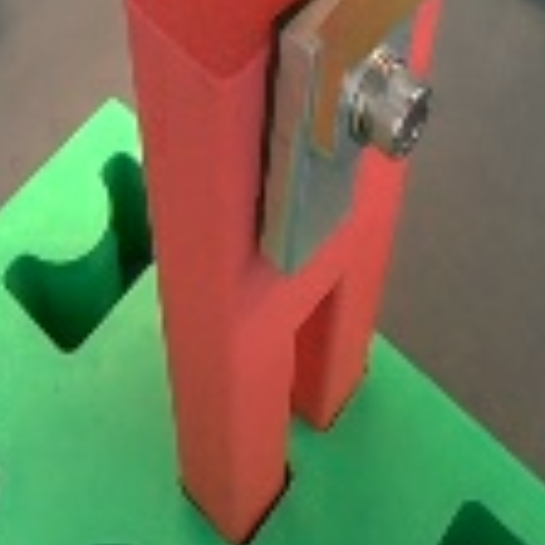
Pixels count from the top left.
0.43 m: is pixel (2,488) farther than that from the camera?
no
In this picture, how far from the camera is the thick green board seen at (542,513)?
Depth: 0.237 m.
How far does the camera sit from pixel (189,233)?
Close to 0.143 m.
What's the depth to pixel (2,164)?
Depth: 0.354 m.
Depth reading at pixel (51,306)?
0.291 m from the camera.
camera to pixel (449,144) distance pls
Maybe 0.366 m.
Find the distance between pixel (56,179) and the camera.
0.286 m, roughly.
